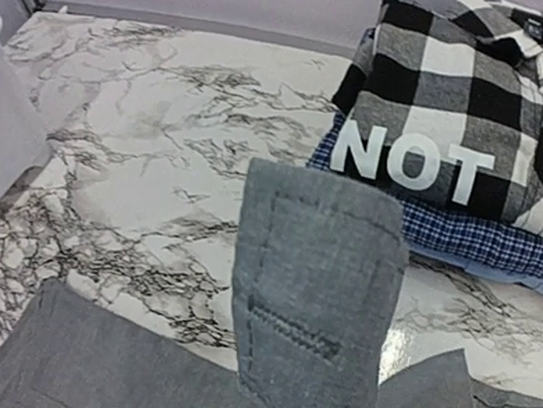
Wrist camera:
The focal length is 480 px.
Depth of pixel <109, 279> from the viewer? I'd estimate 40.1 cm.
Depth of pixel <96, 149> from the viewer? I'd estimate 48.3 cm.
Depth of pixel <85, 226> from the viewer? I'd estimate 43.4 cm.
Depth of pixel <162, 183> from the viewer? I'd estimate 44.6 cm.
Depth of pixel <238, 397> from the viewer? I'd estimate 33.1 cm.
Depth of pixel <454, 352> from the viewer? I'd estimate 31.8 cm.
